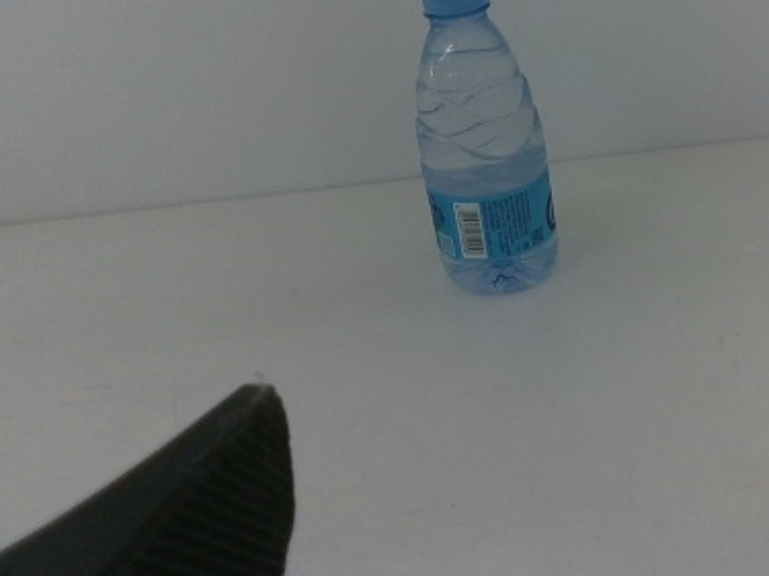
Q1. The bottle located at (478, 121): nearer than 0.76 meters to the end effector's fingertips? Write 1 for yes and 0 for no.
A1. 1

